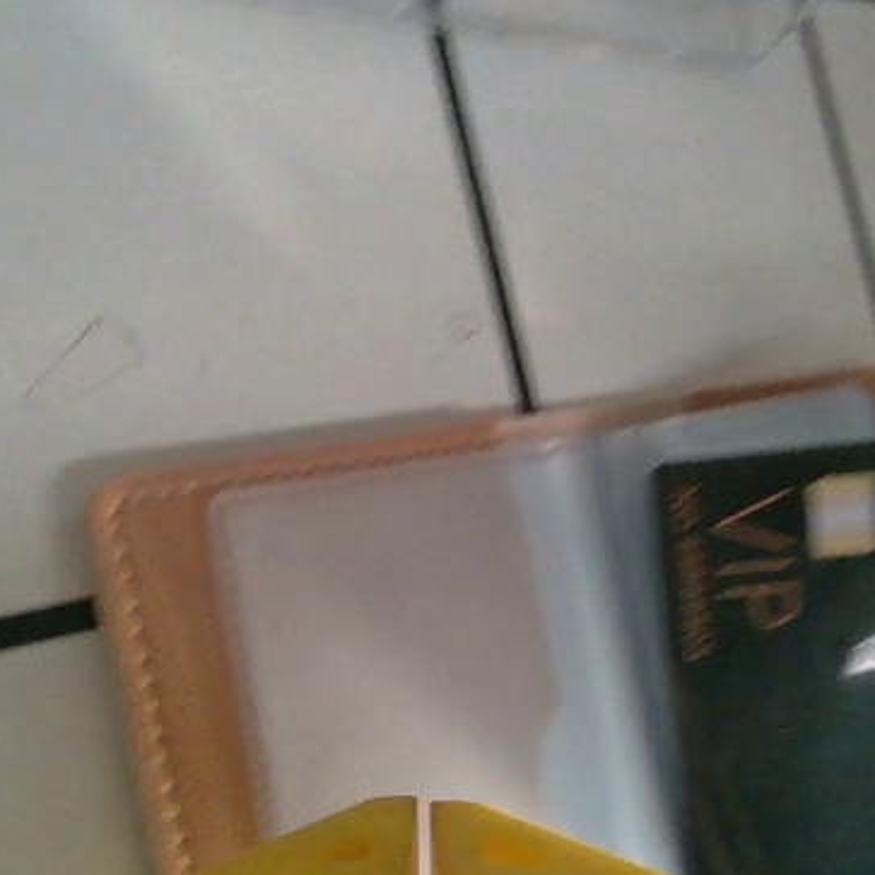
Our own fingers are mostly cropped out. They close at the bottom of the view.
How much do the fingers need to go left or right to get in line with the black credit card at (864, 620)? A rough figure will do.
6 cm right
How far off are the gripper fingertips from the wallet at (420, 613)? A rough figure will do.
4 cm
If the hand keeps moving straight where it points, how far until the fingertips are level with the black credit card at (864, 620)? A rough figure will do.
4 cm
